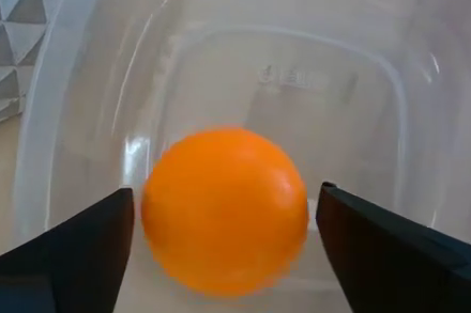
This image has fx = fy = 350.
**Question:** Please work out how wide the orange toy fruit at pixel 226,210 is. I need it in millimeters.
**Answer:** ~42 mm

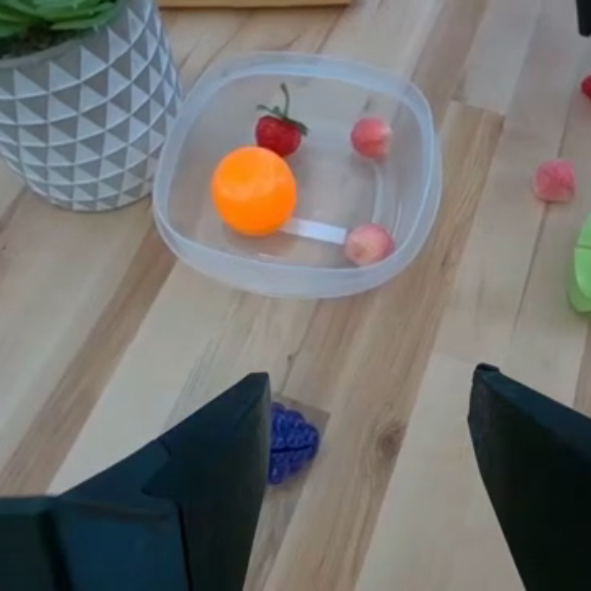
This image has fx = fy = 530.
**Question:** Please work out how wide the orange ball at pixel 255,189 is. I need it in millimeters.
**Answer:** ~52 mm

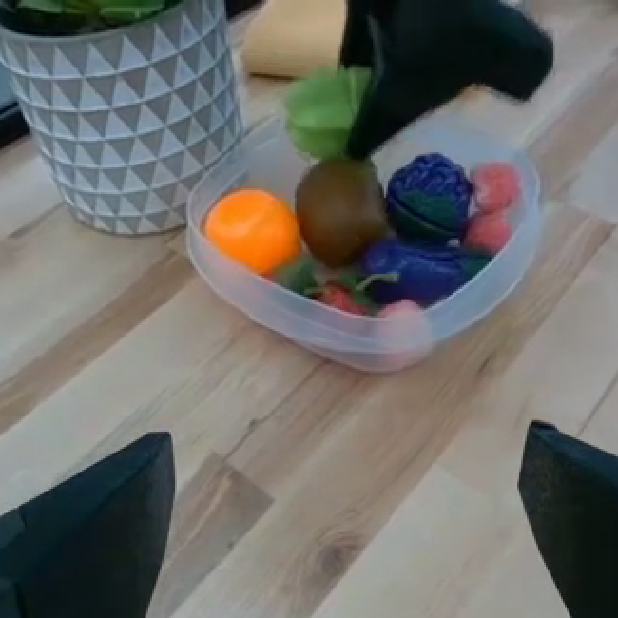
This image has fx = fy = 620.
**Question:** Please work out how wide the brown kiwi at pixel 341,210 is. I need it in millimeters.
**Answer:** ~47 mm

